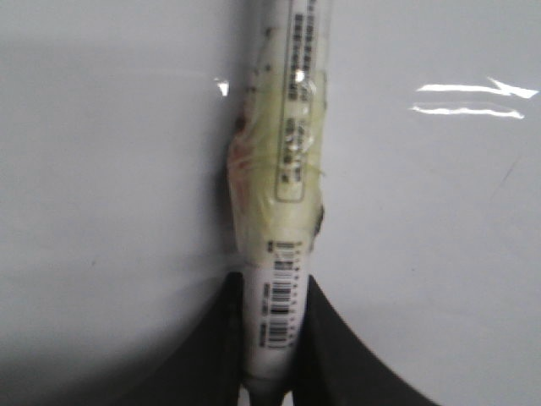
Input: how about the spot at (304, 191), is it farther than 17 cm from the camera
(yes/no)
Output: No
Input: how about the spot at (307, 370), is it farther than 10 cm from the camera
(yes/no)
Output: No
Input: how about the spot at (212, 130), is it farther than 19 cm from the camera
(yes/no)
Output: No
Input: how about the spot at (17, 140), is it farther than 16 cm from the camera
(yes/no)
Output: No
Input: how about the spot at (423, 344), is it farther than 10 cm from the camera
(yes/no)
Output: Yes
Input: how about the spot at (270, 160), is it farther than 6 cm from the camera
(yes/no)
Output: Yes
